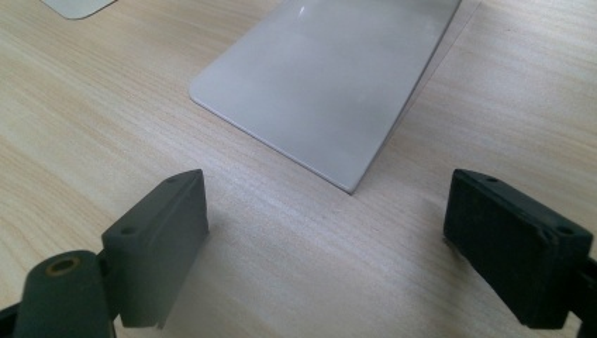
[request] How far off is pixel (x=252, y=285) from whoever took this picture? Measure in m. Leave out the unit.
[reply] 0.095
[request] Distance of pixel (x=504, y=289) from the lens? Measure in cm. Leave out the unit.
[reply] 7.1
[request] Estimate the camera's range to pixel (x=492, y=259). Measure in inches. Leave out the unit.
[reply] 2.9
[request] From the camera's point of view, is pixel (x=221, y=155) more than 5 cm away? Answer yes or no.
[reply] yes
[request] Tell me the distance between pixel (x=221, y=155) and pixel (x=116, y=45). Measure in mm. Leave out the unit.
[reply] 87
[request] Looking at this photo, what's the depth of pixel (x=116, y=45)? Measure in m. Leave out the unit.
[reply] 0.149
